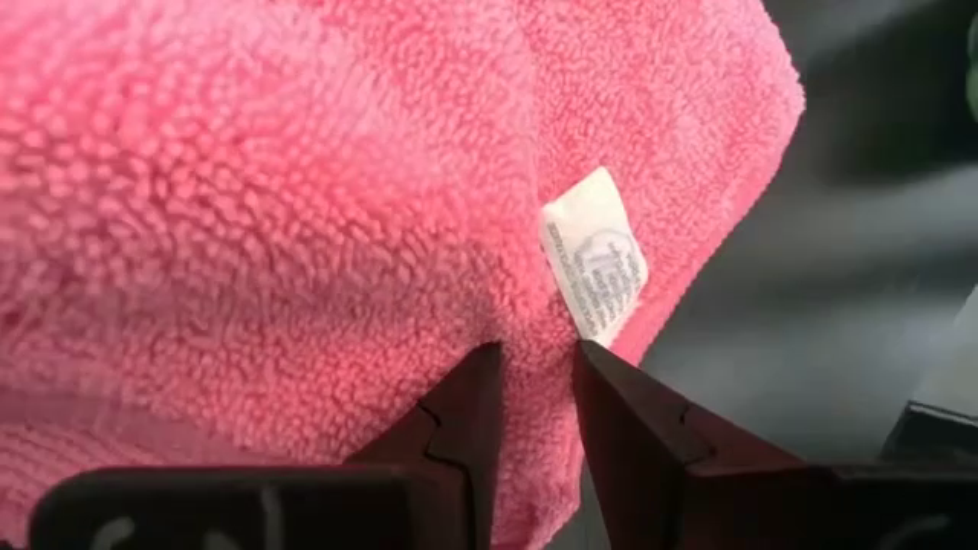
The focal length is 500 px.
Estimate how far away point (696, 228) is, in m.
0.132
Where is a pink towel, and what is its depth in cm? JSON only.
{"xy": [291, 229], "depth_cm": 7.7}
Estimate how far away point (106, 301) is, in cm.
6.7
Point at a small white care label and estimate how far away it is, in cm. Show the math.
Location: (595, 254)
Opposite edges: (568, 189), (623, 327)
Apparent span = sqrt((623 - 568)^2 + (327 - 189)^2) = 149 px
True span: about 3.5 cm
Depth = focal length * true span / apparent span = 500 * 3.5 / 149 = 11.7 cm
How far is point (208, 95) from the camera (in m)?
0.074
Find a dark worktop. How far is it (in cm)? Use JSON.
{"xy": [856, 275], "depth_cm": 19.5}
